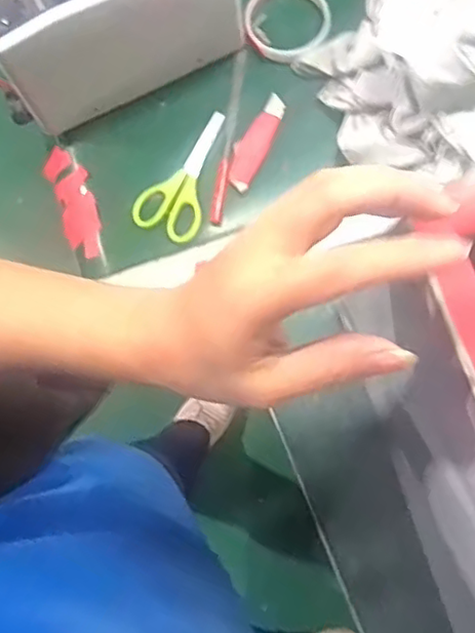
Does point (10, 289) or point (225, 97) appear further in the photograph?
point (225, 97)

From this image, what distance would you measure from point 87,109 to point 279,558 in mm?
952

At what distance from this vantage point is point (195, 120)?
59.2 cm

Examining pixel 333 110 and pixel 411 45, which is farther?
pixel 333 110

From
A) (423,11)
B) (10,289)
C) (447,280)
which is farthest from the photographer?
(423,11)

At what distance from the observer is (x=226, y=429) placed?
4.219 ft

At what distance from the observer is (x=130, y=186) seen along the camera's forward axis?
0.590 m

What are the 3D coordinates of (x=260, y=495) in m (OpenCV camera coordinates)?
(0.046, 0.327, 1.287)

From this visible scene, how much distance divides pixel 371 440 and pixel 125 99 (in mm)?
377

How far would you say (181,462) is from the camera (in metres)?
1.185

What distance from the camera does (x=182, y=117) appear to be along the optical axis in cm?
59.3

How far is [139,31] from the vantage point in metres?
0.522

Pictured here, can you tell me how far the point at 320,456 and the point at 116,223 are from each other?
269 mm

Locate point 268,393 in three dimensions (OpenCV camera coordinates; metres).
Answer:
(0.012, 0.027, 0.245)

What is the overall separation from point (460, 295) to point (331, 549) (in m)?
0.346

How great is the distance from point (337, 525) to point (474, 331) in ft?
1.095

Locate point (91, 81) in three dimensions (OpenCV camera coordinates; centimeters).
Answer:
(-12.9, -21.0, 55.5)

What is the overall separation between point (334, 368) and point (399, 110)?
370 millimetres

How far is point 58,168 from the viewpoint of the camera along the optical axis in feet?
1.982

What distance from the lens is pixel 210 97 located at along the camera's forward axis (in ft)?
1.953

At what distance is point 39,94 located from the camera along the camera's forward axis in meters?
0.535

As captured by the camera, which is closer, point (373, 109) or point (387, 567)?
point (373, 109)

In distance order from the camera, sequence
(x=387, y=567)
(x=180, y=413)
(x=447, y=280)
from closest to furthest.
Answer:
(x=447, y=280)
(x=387, y=567)
(x=180, y=413)
